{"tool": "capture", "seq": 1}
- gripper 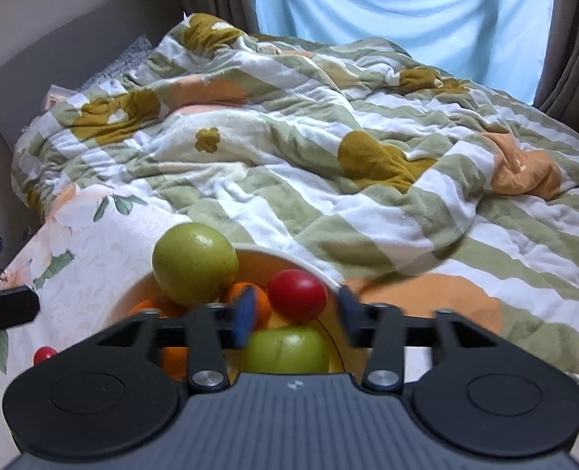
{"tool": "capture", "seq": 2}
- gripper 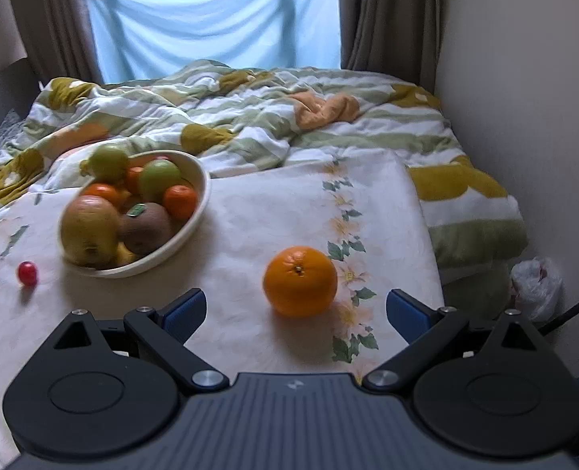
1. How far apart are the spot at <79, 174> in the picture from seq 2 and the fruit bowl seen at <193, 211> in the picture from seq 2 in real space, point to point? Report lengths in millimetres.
619 mm.
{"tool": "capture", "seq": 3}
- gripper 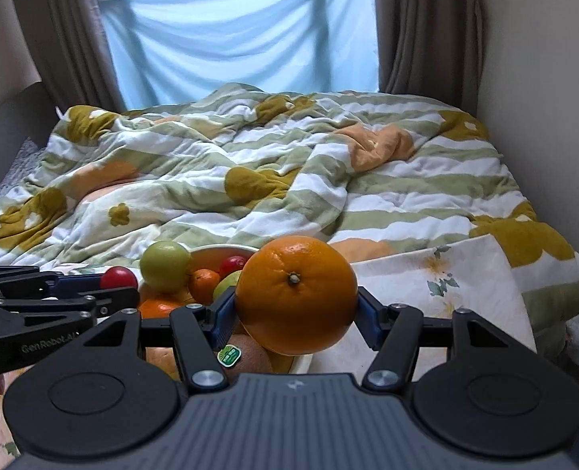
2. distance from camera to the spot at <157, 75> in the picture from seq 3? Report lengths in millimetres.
1224 mm.
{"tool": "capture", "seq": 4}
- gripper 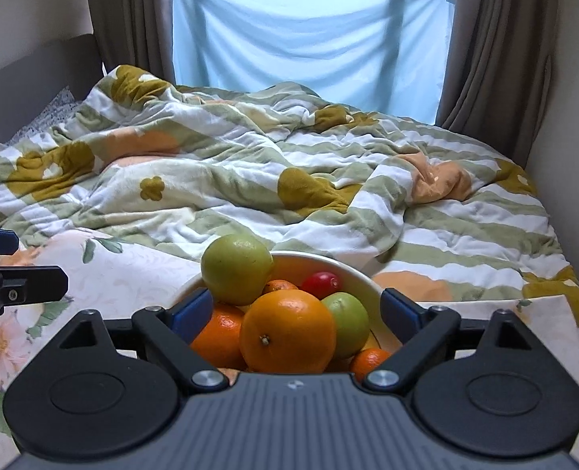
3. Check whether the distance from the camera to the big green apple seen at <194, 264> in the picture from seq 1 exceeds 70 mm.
Yes.
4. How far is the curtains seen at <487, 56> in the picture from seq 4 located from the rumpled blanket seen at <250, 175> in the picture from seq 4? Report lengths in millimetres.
984 mm.
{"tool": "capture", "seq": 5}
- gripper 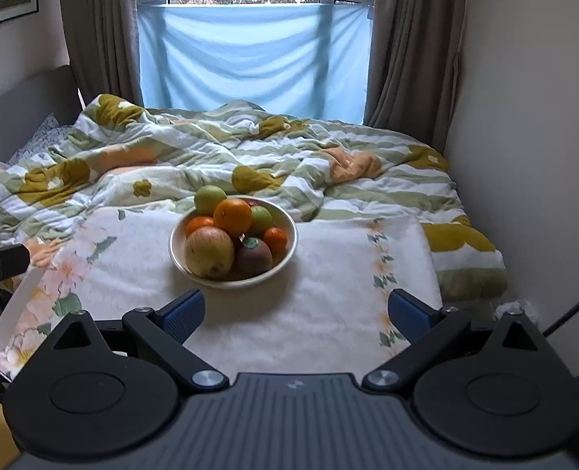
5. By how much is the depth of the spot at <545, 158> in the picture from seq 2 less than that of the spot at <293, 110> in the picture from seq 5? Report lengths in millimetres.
1031 mm.
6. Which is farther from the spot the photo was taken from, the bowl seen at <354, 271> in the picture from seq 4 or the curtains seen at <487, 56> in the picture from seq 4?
The curtains.
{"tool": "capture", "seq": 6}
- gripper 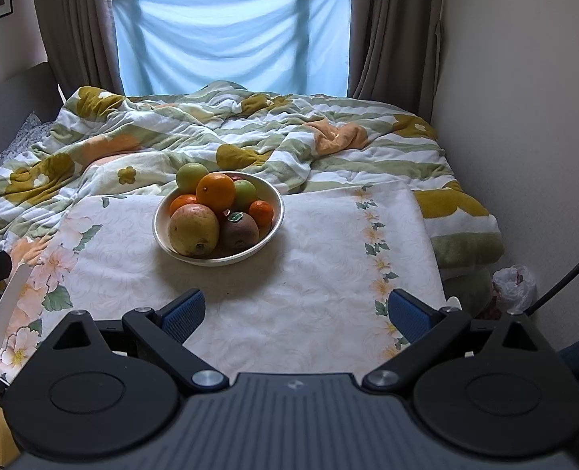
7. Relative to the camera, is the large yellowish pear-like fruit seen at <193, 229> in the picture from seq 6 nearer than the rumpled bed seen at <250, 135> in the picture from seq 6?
Yes.
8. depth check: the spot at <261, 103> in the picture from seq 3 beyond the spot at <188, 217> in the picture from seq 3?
Yes.
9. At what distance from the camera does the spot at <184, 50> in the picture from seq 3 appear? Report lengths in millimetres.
1139 mm.
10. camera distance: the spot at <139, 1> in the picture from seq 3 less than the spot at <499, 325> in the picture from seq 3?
No.
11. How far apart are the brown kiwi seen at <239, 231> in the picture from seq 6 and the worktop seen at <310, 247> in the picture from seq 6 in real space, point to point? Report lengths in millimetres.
102 mm.
